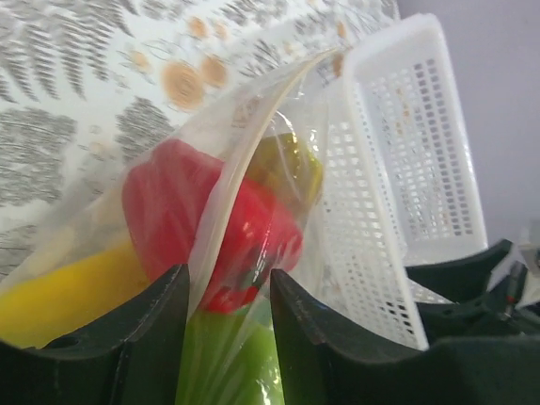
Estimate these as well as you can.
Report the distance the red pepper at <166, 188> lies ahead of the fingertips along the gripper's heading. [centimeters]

4.3 cm

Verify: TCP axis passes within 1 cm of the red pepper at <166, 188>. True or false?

false

